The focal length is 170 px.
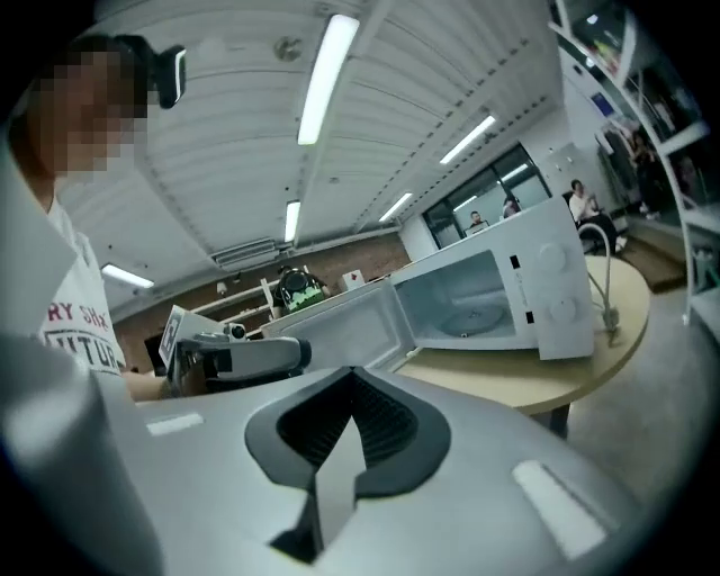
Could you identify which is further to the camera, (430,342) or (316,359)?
(430,342)

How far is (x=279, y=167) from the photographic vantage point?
2022mm

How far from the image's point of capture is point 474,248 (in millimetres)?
305

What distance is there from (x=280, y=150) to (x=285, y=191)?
889 millimetres

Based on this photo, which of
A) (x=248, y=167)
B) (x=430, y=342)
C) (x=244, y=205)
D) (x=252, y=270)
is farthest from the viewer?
(x=252, y=270)

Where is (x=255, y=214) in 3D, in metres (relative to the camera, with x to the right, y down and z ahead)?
(-1.927, -1.371, 2.789)

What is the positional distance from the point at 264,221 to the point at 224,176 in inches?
57.21

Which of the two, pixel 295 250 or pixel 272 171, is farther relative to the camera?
pixel 295 250

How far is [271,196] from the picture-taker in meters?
2.539

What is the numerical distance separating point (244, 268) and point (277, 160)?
308.4cm

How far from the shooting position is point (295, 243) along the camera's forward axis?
429.1cm

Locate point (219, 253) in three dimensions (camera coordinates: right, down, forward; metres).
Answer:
(-3.125, -0.752, 3.195)

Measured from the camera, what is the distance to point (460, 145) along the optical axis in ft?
7.402

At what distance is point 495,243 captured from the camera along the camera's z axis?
26.1 centimetres

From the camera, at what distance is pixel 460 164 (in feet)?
11.707

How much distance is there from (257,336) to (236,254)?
1.975 metres

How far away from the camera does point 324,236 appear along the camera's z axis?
4845 mm

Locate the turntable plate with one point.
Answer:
(474, 317)
